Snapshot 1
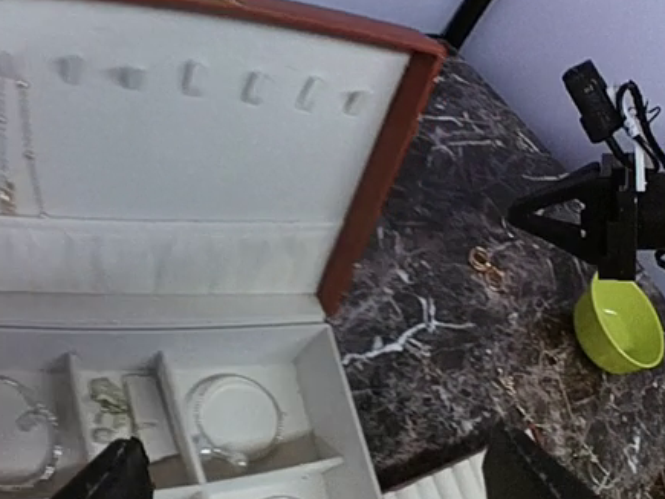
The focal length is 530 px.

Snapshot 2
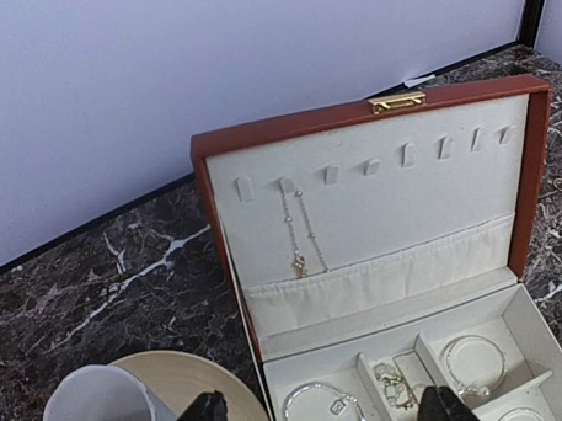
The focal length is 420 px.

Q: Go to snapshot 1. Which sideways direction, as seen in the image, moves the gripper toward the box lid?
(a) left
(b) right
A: a
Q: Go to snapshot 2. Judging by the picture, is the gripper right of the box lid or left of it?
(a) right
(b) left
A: b
